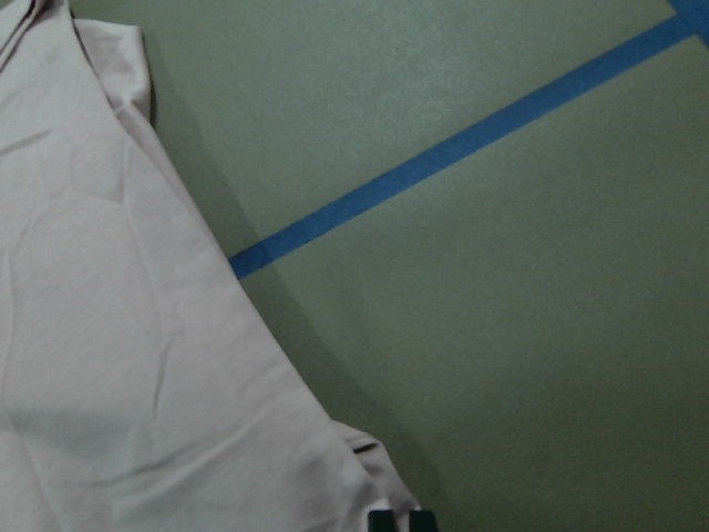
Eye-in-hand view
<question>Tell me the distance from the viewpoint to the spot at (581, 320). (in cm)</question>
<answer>16.8</answer>
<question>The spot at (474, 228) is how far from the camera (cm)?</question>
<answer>18.2</answer>
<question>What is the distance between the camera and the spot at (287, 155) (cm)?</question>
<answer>20.6</answer>
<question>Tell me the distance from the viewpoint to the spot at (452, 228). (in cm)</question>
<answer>18.4</answer>
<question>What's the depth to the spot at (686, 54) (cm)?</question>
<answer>18.1</answer>
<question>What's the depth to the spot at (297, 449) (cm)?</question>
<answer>17.1</answer>
